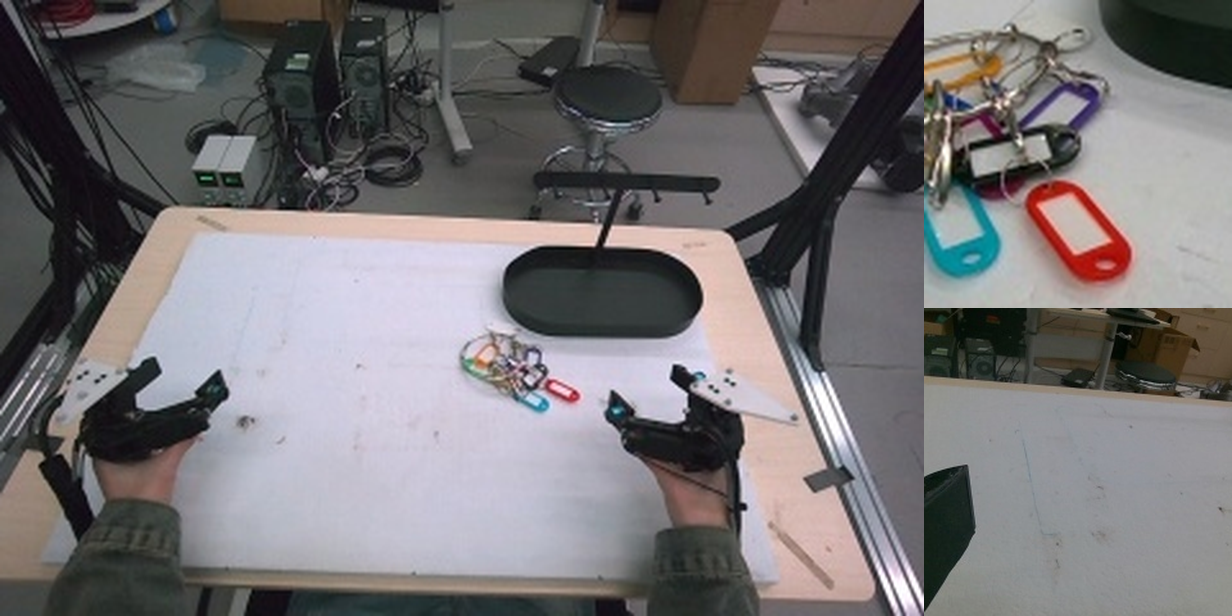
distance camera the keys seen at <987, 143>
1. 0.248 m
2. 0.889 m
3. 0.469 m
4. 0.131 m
1
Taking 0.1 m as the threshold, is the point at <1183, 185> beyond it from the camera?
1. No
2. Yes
2
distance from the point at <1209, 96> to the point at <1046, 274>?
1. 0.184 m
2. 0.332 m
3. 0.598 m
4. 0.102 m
4
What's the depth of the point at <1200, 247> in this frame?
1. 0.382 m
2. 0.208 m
2
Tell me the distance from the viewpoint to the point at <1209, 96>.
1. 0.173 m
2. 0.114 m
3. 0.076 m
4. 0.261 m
4
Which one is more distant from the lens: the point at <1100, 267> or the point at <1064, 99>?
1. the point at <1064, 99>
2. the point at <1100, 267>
1
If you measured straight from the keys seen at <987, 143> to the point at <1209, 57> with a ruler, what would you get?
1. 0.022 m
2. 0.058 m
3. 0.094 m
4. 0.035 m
3
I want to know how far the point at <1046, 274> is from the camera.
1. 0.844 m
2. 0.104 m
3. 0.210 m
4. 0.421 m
3
